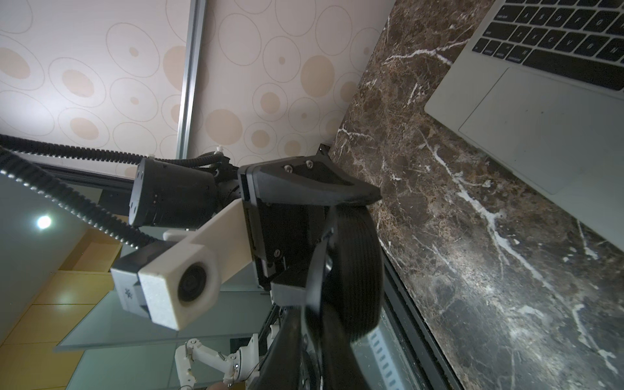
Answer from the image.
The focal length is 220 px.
To get the keyboard at (562, 37) centred in the shot as soon as possible, should the camera turn left or right?
right
If the gripper must move away from the silver-grey laptop at (529, 94), should it shift right or left in this view?
left
Pulling the silver-grey laptop at (529, 94) toward the side edge of the photo it's closest to: left or right?
right
